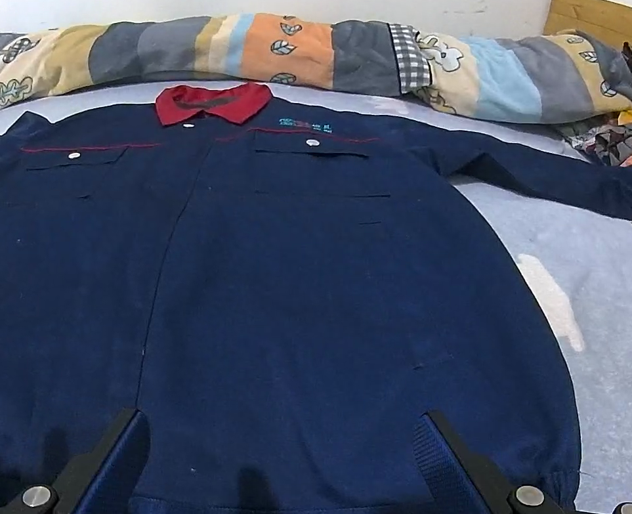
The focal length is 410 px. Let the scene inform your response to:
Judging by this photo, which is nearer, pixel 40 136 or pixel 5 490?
pixel 5 490

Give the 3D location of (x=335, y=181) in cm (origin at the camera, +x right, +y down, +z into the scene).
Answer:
(1.8, -6.8, 36.2)

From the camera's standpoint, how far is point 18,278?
0.229 meters

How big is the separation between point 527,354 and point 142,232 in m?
0.274

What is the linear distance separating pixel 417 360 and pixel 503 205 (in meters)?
0.274

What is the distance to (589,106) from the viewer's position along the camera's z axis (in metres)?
0.635

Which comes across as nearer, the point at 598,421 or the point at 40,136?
the point at 598,421

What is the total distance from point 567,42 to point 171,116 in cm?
82.8

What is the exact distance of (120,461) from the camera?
7.7 cm

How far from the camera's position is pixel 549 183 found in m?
0.468

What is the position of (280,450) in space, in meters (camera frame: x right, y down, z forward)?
(-0.015, 0.090, 0.173)

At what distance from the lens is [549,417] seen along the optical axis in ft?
0.602

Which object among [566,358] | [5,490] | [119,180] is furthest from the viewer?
[119,180]

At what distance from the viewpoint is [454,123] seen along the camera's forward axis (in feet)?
2.162

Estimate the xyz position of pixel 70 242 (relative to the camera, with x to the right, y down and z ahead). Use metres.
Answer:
(-0.182, -0.015, 0.262)

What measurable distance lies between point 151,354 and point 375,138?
1.178ft

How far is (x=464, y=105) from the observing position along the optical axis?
2.290 ft

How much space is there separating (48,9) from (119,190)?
4.096 feet

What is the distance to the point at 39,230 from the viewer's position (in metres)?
0.269

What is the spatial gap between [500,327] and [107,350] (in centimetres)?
23.8

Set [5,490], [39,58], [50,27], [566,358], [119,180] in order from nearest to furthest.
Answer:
[5,490] < [566,358] < [119,180] < [39,58] < [50,27]

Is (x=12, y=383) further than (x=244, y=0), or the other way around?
(x=244, y=0)

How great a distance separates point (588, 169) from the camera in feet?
1.689
